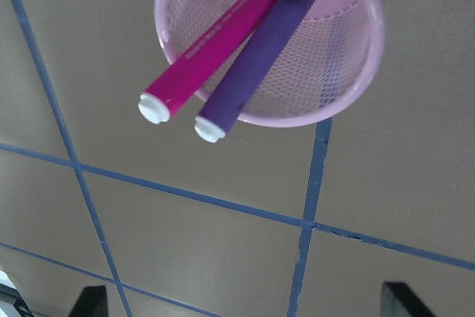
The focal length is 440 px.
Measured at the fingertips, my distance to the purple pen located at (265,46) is four inches.
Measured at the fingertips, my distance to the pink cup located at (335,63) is four inches.
